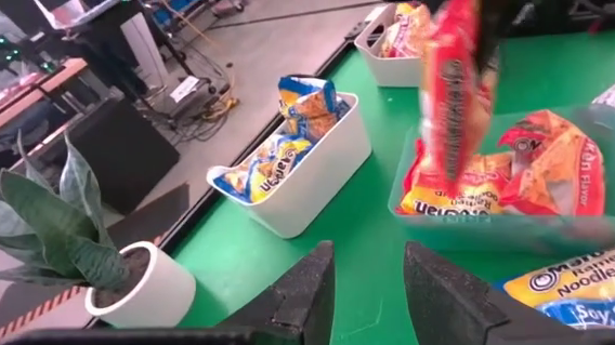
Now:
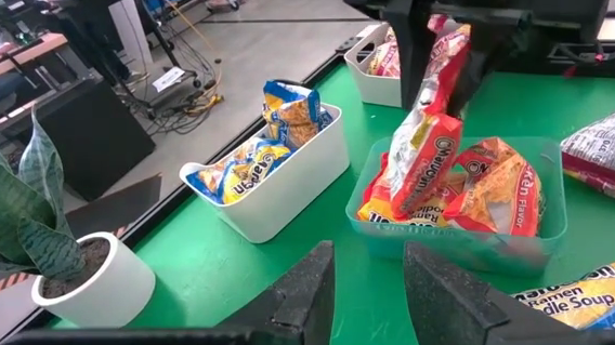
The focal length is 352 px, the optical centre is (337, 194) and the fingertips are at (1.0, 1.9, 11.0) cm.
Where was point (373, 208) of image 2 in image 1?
[416, 196]
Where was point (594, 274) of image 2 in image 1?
out of view
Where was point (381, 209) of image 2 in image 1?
[426, 196]
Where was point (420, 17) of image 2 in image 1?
out of view
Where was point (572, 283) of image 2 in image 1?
out of view
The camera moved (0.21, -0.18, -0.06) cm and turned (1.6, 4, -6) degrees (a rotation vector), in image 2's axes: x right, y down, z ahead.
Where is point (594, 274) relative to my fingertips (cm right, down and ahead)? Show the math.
In image 1: out of view, so can't triangulate
Depth by eye: about 26.3 cm
Right of the camera: about 19.5 cm
Down from the camera: about 6.0 cm
From the fingertips = (right, down, depth) - fingertips = (19.5, 6.0, 26.3) - (1.0, 1.9, 11.0) = (18.5, 4.1, 15.3) cm
Between the fingers? no
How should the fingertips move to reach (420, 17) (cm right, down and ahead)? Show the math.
In image 1: out of view, so can't triangulate
Depth by eye: about 28.0 cm
Right of the camera: about 6.7 cm
Down from the camera: about -14.2 cm
From the fingertips = (right, down, depth) - fingertips = (6.7, -14.2, 28.0) - (1.0, 1.9, 11.0) = (5.7, -16.1, 17.0) cm
Between the fingers? no
